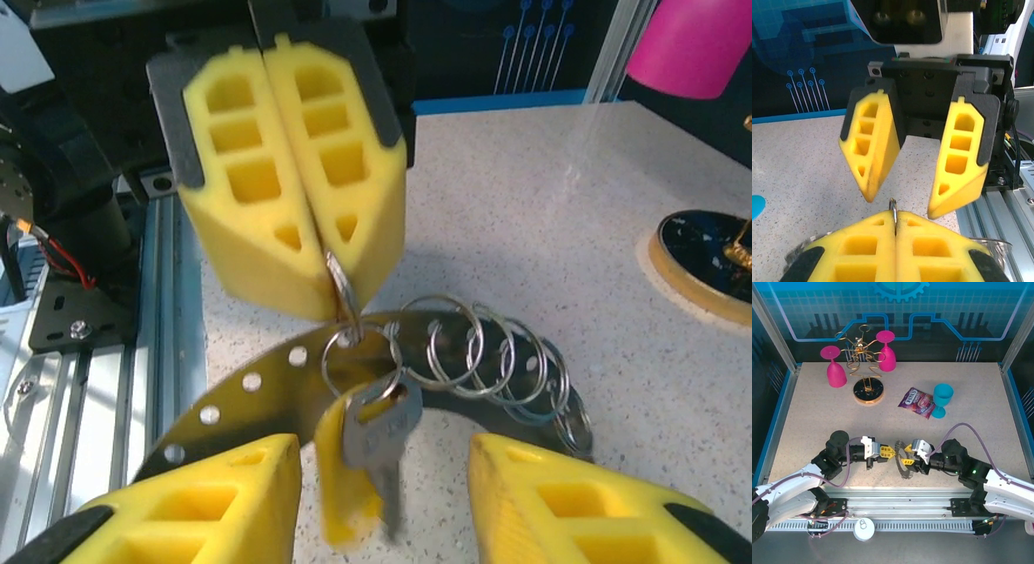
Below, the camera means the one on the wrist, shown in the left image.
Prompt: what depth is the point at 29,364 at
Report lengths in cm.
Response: 32.0 centimetres

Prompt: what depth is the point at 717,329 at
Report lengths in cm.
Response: 39.0 centimetres

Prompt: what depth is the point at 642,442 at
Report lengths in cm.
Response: 30.8 centimetres

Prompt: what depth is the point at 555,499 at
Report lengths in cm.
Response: 7.2 centimetres

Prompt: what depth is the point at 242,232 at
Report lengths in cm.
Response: 9.4 centimetres

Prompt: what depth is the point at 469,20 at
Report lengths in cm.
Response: 67.2 centimetres

